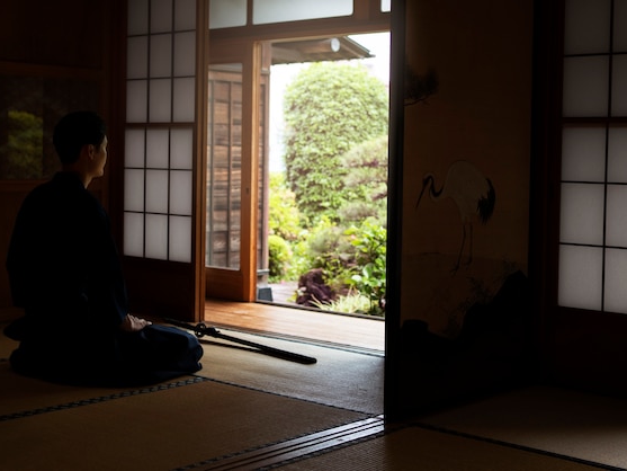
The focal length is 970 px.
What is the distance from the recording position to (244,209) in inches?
275

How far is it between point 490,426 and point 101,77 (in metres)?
3.82

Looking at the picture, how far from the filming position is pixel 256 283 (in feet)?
23.1

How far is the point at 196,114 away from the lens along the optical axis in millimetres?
6015

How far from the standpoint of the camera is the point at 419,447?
334 centimetres

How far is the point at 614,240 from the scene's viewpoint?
4370 mm

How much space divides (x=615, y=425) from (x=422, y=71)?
158 centimetres

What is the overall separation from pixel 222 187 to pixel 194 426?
13.4ft

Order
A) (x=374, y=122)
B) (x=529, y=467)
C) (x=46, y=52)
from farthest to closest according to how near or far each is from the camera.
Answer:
(x=374, y=122), (x=46, y=52), (x=529, y=467)

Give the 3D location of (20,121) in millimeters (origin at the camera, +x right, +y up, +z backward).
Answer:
(-1799, 702, -5960)

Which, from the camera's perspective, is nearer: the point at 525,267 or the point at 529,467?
the point at 529,467

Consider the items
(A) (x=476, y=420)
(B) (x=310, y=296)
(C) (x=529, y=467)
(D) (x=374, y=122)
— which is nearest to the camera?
(C) (x=529, y=467)

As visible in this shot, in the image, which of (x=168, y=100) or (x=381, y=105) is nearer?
(x=168, y=100)

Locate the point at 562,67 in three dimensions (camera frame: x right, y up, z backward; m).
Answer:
(1.15, 0.78, -4.45)

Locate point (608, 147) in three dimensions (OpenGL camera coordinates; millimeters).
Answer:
(1335, 400, -4362)

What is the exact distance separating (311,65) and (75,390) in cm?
836

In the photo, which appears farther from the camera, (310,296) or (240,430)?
(310,296)

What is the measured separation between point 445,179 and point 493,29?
754mm

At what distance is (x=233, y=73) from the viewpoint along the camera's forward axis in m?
7.31

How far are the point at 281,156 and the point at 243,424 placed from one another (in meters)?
8.57

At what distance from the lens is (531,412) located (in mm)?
3943

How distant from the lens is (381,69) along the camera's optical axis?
12008mm

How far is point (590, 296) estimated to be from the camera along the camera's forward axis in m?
4.44
